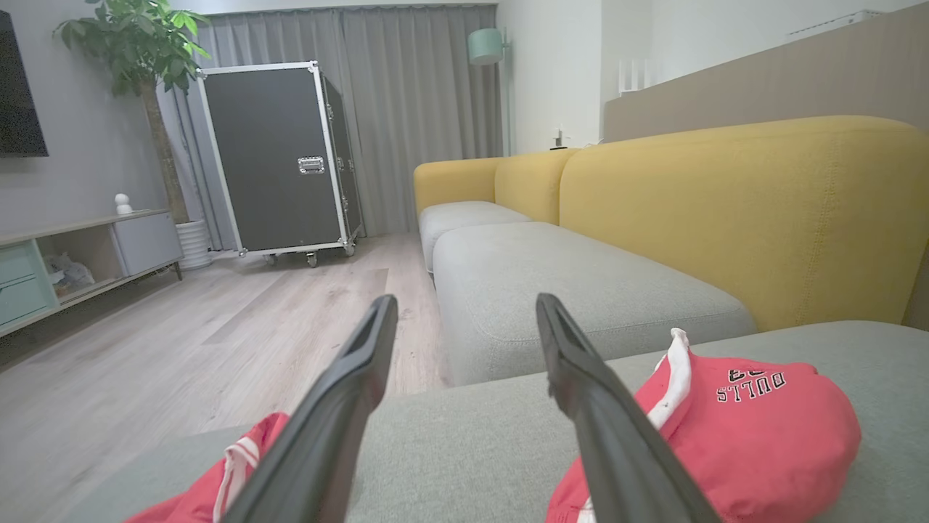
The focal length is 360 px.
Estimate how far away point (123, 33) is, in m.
2.052
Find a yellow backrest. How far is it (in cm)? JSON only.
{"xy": [725, 217], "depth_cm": 76.3}
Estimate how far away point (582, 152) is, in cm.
149.9
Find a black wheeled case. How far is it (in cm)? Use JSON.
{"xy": [276, 160], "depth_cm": 222.0}
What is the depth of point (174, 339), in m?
1.482
